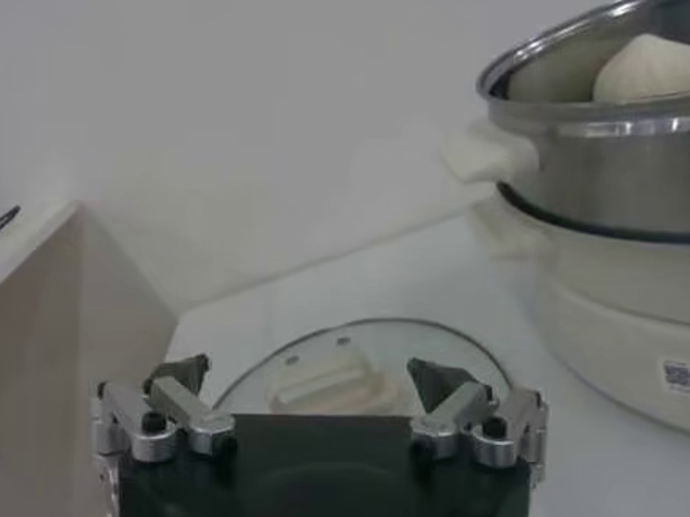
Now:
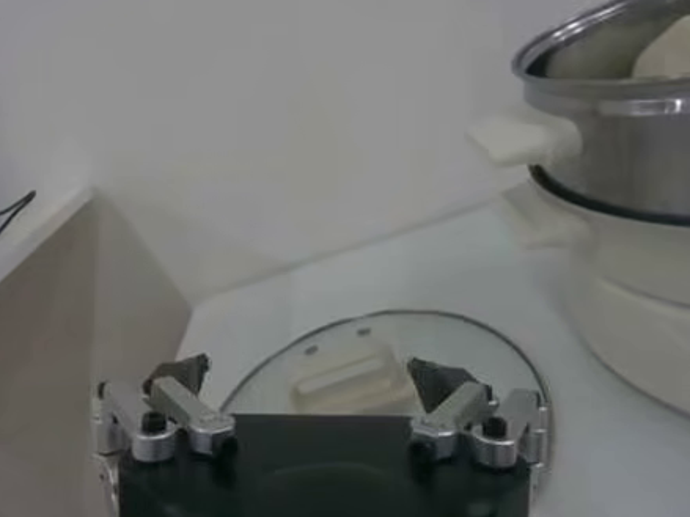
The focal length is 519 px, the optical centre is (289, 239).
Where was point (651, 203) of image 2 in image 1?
[604, 218]
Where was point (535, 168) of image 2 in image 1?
[500, 184]
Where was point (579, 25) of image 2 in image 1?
[540, 44]
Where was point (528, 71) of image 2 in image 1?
[491, 91]
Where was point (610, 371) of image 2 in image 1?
[577, 376]
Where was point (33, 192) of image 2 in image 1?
[17, 207]
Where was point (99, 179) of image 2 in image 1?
[83, 194]
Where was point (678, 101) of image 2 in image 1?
[627, 124]
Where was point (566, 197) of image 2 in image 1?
[529, 211]
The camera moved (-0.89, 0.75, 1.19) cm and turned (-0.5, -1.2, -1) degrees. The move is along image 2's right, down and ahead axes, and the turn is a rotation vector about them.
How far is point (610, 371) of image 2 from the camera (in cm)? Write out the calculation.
Same point in image 1: (577, 376)
Lens distortion: small
Corrected for the turn = (577, 376) rotated by (0.5, 1.2, 1) degrees = (588, 378)
Shift in x = 588 − 610 = -22 px
Pixels from centre = 588 − 289 = 299 px
Depth = (focal length × move right − pixels from centre × move ahead) ÷ shift = (519 × (-0.89) − 299 × 1.19) ÷ (-22) = (-461.91 − 355.81) ÷ (-22) = -817.72 ÷ (-22) = 37.2 cm
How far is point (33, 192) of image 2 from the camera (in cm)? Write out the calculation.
Same point in image 1: (17, 207)
Lens distortion: small
Corrected for the turn = (17, 207) rotated by (0.5, 1.2, 1) degrees = (31, 198)
Shift in y = 198 − 192 = 6 px, too small to triangulate
Estimated depth ≈ 69.1 cm
